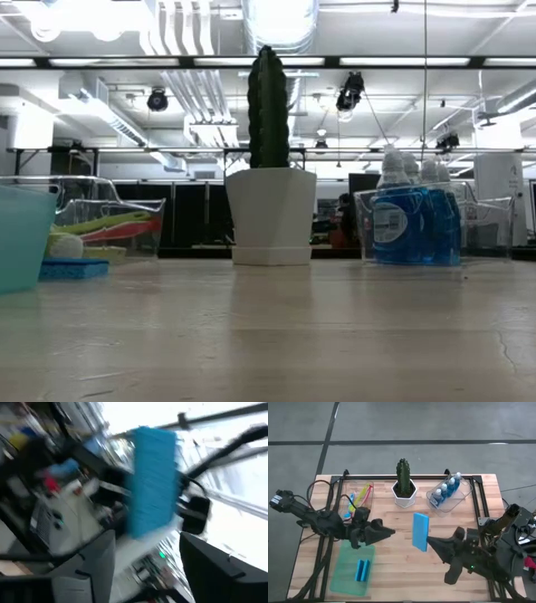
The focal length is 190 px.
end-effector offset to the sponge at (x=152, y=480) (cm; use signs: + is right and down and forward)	(1, -2, 8)
